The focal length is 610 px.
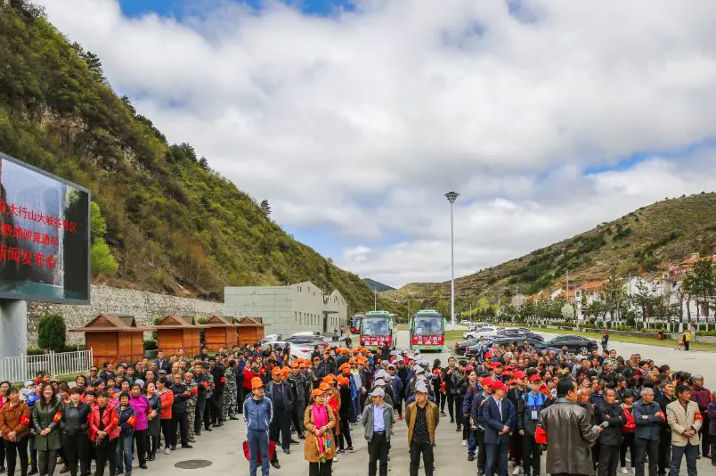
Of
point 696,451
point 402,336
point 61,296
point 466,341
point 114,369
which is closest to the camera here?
point 696,451

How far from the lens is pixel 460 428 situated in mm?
15436

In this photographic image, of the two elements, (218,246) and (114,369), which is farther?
(218,246)

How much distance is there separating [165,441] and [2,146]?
32.1 metres

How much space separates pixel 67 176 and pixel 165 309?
12053 mm

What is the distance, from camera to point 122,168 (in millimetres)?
62882

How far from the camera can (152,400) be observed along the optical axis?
466 inches

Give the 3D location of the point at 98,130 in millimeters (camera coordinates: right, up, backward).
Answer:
(-25104, 10373, -59702)

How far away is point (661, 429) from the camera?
10.6m

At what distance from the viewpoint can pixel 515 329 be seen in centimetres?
4844

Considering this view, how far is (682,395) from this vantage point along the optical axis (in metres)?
9.78

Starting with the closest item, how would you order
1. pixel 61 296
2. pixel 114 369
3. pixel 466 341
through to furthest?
pixel 114 369 → pixel 61 296 → pixel 466 341

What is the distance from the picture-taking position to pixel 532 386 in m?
10.4

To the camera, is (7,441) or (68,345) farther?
(68,345)

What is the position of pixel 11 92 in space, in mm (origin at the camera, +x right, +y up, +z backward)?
(-26571, 11150, -47417)

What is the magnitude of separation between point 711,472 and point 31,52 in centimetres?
5914

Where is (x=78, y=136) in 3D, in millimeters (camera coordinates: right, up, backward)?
(-25645, 9280, -56735)

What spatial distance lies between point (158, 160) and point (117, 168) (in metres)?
12.6

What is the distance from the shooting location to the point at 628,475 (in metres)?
10.9

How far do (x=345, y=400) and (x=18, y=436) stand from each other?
625cm

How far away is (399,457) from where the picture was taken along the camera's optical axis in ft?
40.9

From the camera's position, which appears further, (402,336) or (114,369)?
(402,336)

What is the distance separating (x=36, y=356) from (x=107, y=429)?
49.1 ft
